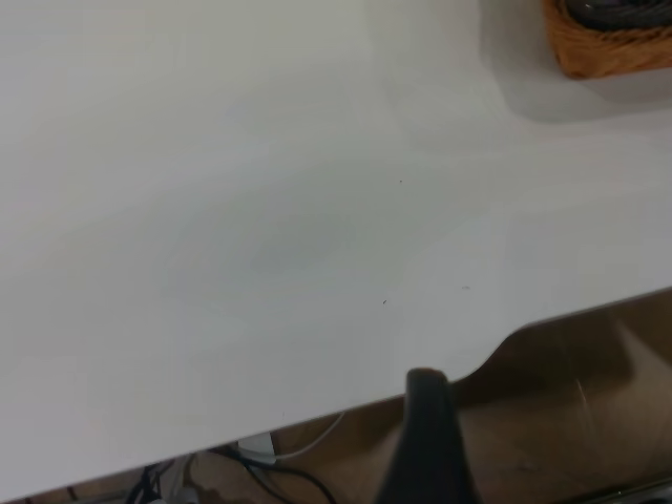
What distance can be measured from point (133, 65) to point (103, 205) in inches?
4.76

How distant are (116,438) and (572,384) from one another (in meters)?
0.950

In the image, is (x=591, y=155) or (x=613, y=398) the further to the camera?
(x=613, y=398)

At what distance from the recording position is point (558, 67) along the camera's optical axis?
1.633ft

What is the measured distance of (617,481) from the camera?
3.746ft

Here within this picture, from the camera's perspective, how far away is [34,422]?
0.441 meters

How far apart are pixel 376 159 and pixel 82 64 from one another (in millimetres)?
252

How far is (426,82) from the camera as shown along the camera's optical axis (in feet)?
1.646

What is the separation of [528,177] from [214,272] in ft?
0.784

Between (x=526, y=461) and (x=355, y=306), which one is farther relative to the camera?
(x=526, y=461)

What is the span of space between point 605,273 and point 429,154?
0.150 metres

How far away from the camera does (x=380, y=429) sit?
116.6 cm

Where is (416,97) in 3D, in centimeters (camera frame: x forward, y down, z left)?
(49.9, -12.6, -5.7)

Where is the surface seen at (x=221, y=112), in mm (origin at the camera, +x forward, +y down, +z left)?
(505, -115, 95)

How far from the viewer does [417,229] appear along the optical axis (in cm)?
46.6

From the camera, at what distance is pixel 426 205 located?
471 mm

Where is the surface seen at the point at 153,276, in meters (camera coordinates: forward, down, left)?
(0.467, 0.012, 0.137)

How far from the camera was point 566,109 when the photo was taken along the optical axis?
48.7 centimetres

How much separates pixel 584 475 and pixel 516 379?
0.646 feet

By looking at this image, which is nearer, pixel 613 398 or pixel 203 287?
pixel 203 287

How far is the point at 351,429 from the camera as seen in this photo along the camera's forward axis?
117.1 cm
